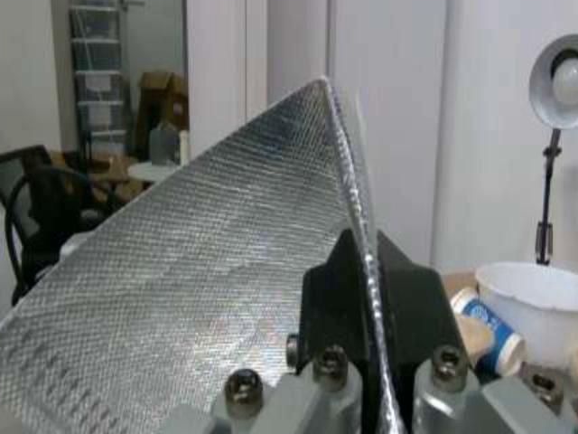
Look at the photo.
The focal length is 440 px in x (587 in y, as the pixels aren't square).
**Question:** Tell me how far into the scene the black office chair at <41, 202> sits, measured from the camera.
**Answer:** 2.04m, roughly.

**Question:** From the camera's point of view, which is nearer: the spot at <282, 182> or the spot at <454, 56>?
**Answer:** Pretty sure it's the spot at <282, 182>.

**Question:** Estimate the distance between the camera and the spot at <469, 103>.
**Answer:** Looks like 1.34m.

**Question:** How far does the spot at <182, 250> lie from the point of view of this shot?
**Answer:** I'd say 0.18m.

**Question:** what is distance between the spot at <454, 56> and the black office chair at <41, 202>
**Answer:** Approximately 1.79m.

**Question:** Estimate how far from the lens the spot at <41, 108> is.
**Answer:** I'd say 2.92m.

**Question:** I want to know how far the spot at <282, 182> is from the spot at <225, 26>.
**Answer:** Around 1.15m, point to point.

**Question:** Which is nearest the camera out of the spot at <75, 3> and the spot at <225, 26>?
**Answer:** Closer: the spot at <225, 26>

